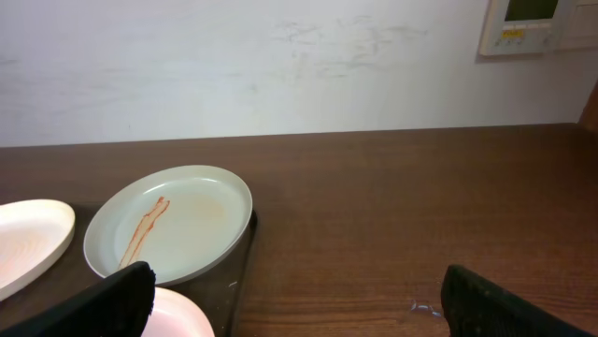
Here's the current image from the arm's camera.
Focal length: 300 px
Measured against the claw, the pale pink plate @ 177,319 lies left.
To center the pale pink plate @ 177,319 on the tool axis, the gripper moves 10 centimeters to the left and 15 centimeters down.
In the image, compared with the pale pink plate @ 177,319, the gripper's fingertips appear higher.
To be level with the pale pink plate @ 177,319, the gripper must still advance 10 centimeters.
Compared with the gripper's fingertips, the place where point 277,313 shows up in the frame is lower.
